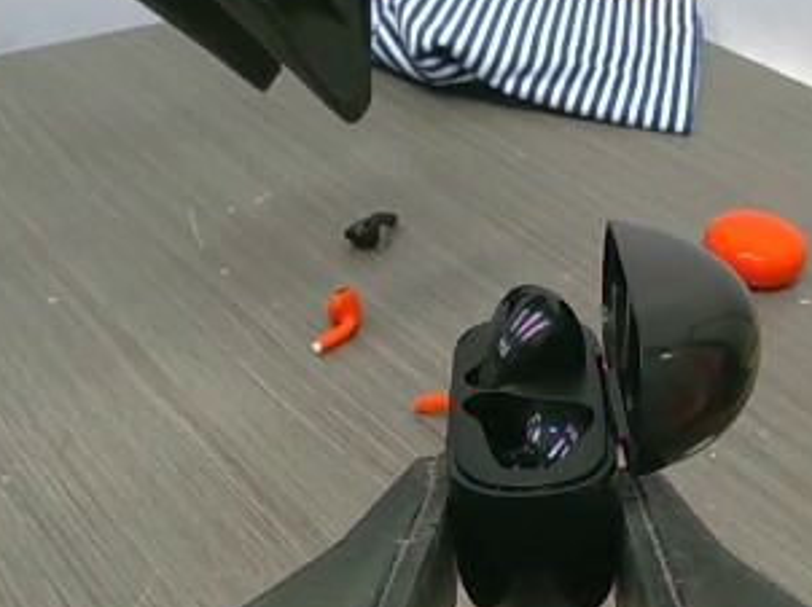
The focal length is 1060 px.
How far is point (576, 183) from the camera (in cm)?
56.9
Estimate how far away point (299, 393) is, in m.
0.414
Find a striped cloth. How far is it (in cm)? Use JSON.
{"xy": [568, 44], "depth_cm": 66.5}
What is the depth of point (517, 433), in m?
0.129
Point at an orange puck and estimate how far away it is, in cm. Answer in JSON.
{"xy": [754, 240], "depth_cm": 49.6}
